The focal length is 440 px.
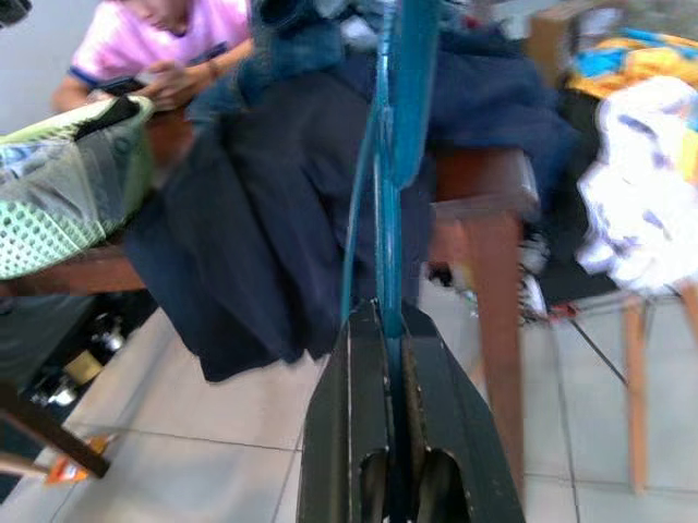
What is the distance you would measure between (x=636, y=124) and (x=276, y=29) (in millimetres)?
367

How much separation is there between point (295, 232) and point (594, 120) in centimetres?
34.4

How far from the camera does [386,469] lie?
6.5 centimetres

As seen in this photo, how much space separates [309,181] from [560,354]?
2.545 ft

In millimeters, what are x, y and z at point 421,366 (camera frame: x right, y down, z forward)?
(12, 19, 77)

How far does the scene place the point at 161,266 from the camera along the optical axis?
17.01 inches

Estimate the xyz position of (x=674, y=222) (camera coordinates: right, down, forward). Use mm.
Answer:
(333, -35, 457)

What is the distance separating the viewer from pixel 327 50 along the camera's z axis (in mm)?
409

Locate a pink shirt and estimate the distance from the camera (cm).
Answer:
(164, 36), 98.5 cm

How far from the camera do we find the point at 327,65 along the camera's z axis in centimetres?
41.5

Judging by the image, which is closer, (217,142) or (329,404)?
(329,404)

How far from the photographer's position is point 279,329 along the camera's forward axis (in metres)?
0.422

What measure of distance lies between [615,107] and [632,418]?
564mm

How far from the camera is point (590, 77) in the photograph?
19.45 inches

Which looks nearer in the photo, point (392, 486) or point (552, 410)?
point (392, 486)

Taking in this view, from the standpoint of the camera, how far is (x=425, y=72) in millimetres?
75

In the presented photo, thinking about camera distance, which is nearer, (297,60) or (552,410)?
(297,60)

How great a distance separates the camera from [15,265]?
0.453 metres

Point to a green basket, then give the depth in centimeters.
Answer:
[65, 180], 43.1 centimeters
